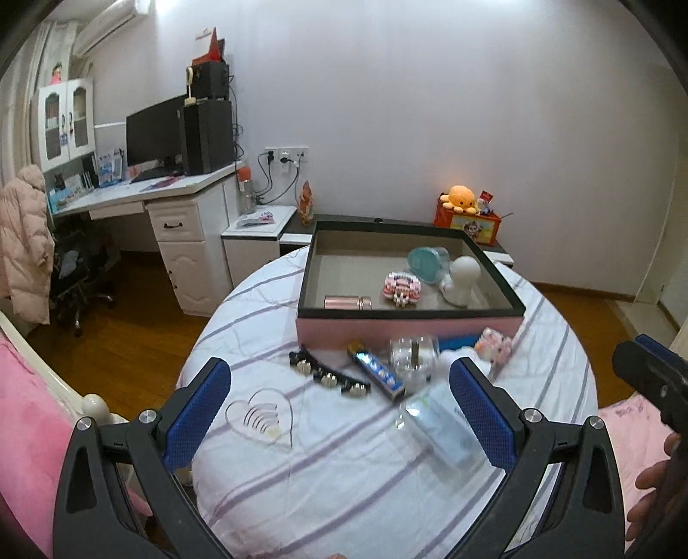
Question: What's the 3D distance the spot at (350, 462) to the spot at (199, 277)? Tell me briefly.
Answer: Looks like 122 cm.

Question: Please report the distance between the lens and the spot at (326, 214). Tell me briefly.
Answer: Maybe 150 cm.

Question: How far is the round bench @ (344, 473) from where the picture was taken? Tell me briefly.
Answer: Approximately 18 cm.

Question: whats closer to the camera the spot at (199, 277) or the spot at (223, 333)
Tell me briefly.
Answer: The spot at (223, 333), I think.

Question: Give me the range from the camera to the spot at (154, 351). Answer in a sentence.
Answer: The depth is 110 cm.

